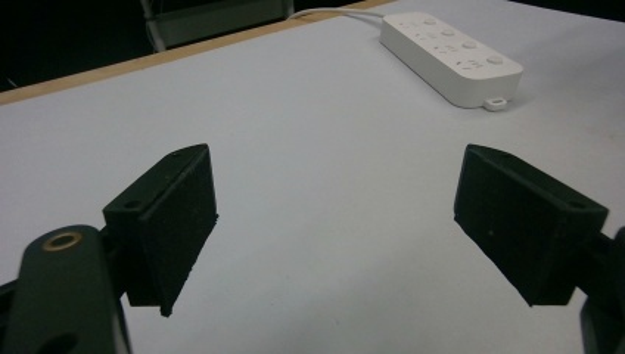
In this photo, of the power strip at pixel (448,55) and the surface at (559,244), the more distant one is the power strip at pixel (448,55).
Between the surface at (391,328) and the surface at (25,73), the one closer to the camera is the surface at (391,328).
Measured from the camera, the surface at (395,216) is 22.2cm away.
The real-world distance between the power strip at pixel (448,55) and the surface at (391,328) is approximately 28.9cm.
